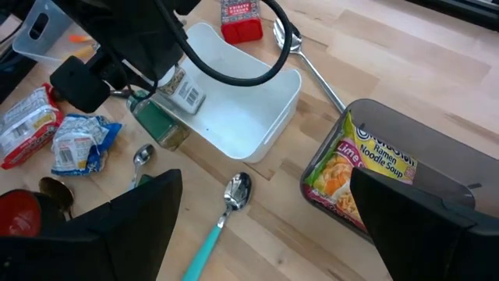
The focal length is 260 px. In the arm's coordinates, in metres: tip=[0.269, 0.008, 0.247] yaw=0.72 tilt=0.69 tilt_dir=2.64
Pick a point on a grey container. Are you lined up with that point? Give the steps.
Grey container: at (405, 133)
Going straight down, the gripper lands at: (305, 201)
Error right in the picture ~ 0.112 m
Error up in the picture ~ 0.071 m
Picture right, in the arm's axes = (cos(yaw), sin(yaw)) = (cos(0.72), sin(0.72)) = (0.752, 0.659)
Picture up, in the arm's axes = (-sin(yaw), cos(yaw)) = (-0.659, 0.752)
Move = error right * picture right + error up * picture up = 0.112 * (0.752, 0.659) + 0.071 * (-0.659, 0.752) = (0.037, 0.127) m
Goal = tip + move = (0.269, 0.008) + (0.037, 0.127) = (0.306, 0.135) m
Distance to move = sqrt(0.037**2 + 0.127**2) = 0.132 m
Lined up (within 0.02 m)? 0.132 >= 0.02, so no
